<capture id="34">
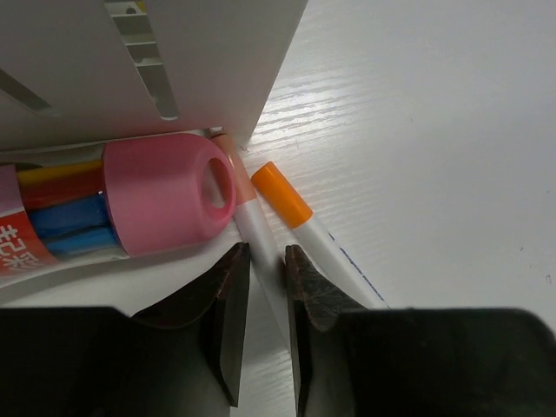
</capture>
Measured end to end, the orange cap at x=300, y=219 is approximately three centimetres.
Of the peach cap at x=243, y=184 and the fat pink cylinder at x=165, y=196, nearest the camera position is the fat pink cylinder.
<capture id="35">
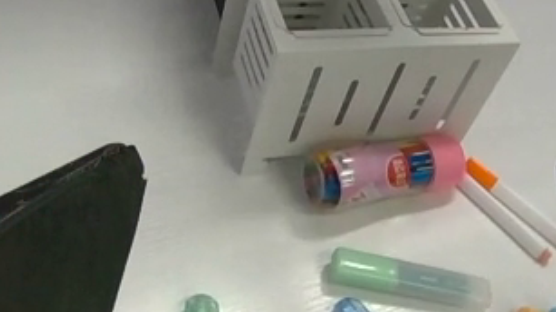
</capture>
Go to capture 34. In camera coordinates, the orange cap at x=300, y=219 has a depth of fifteen centimetres.
